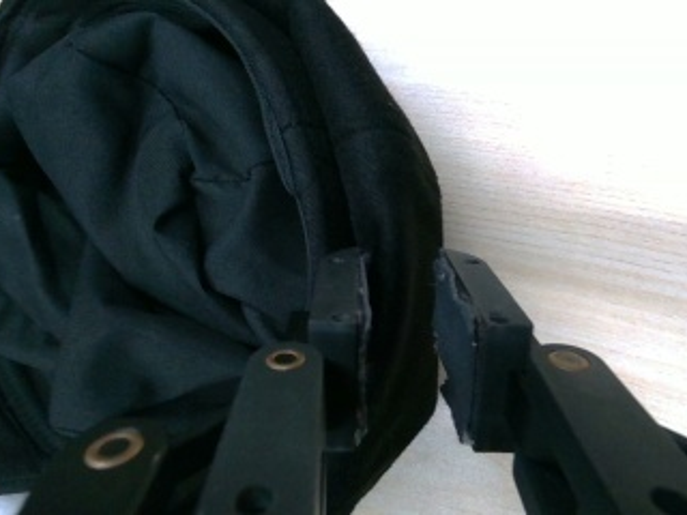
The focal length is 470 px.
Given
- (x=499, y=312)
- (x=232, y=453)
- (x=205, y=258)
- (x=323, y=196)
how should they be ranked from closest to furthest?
(x=232, y=453) → (x=499, y=312) → (x=323, y=196) → (x=205, y=258)

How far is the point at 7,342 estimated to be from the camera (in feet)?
0.60

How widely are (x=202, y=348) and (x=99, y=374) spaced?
3.3 cm

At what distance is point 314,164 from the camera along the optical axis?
0.380 ft

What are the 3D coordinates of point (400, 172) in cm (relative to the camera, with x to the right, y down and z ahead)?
(1.4, -2.1, 11.6)

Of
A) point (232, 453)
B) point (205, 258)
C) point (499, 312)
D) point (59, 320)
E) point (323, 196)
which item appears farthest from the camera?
point (59, 320)

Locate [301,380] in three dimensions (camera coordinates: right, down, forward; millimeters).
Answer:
(-6, 18, 67)

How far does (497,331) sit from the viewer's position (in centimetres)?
7.3

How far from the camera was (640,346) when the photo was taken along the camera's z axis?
0.465 ft

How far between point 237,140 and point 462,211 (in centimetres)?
8.0

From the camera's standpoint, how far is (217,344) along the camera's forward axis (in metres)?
0.16

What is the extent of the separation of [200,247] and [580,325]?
0.405 ft

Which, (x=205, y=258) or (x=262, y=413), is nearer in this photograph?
(x=262, y=413)

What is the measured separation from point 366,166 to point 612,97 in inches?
3.57

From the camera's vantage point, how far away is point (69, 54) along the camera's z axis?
0.486ft

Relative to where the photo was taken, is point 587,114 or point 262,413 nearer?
point 262,413

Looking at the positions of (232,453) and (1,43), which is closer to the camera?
(232,453)

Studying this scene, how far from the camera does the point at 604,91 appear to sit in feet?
0.48

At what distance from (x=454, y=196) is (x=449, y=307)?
0.08 meters

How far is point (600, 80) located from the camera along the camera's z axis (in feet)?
0.48

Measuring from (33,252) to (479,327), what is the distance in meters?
0.18

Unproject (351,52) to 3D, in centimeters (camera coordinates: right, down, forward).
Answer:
(0.2, -5.2, 11.9)

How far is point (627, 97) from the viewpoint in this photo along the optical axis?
0.471ft
